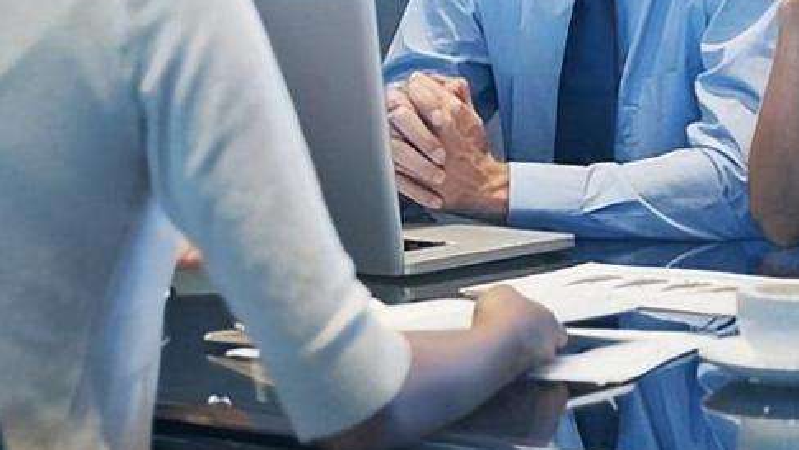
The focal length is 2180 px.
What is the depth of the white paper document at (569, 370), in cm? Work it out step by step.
Edges: (233, 348), (693, 357)
Real size ≈ 34.5 cm
Size in pixels = √((693 − 233)² + (357 − 348)²) = 460 px
Distance from the camera = focal length × real size ÷ size in pixels = 2180 × 34.5 ÷ 460 = 163.5 cm
